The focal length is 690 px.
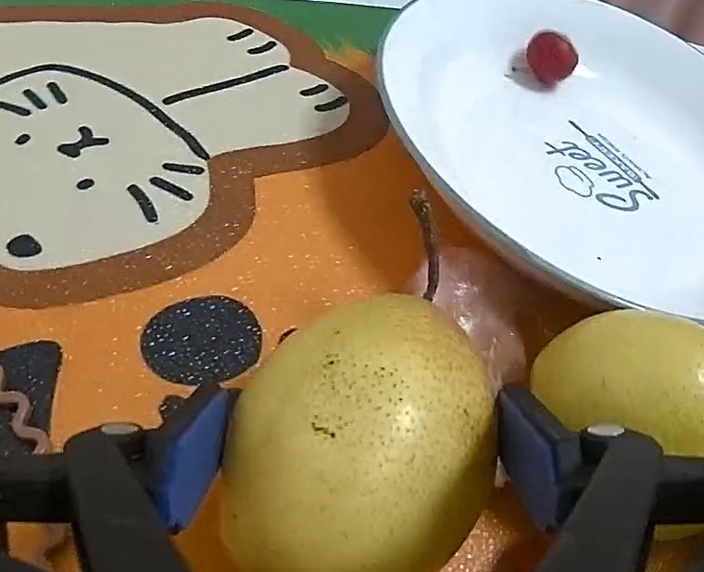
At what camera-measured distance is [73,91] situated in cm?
26.8

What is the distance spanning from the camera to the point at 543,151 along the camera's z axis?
0.287 meters

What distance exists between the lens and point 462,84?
28.7 centimetres

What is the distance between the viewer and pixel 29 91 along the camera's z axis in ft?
0.862

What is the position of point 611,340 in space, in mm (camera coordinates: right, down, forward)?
(67, 15, 168)

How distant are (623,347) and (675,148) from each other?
18.8 cm

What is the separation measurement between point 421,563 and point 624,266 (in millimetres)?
171

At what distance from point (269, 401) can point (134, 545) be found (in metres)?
0.061

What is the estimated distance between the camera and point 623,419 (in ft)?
0.516

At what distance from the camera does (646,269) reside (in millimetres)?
254

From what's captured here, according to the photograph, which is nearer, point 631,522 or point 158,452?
point 631,522

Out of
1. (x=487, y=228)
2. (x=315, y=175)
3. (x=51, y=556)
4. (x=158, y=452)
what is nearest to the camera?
(x=158, y=452)

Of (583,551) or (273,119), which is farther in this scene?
(273,119)

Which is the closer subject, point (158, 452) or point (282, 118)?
point (158, 452)

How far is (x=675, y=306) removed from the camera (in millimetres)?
237

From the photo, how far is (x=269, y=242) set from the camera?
23.8 cm

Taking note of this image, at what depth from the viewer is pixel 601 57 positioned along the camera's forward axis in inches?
12.66

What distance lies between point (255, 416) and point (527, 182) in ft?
0.590

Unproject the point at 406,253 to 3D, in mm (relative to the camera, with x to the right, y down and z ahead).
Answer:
(19, -12, 246)

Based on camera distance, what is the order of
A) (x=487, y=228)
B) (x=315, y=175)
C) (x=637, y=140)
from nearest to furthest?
(x=487, y=228) < (x=315, y=175) < (x=637, y=140)

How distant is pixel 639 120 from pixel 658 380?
0.200m

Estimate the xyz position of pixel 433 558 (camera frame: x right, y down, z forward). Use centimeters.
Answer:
(1.5, 5.2, 12.4)

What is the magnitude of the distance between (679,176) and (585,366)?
0.178 m
